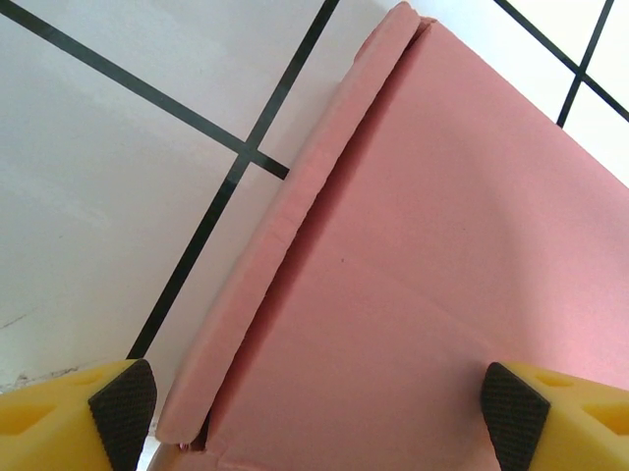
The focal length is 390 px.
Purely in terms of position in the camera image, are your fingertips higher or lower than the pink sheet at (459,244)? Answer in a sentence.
In the camera image, the fingertips appear lower than the pink sheet at (459,244).
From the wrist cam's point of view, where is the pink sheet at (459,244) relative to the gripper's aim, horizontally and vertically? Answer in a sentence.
In the wrist camera view, aligning the jaws with the pink sheet at (459,244) takes a move of 0.033 m to the right and 0.030 m up.
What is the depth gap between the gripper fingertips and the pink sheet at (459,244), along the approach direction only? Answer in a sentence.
Looking down the gripper's axis, the fingertips are behind the pink sheet at (459,244) by 0.012 m.
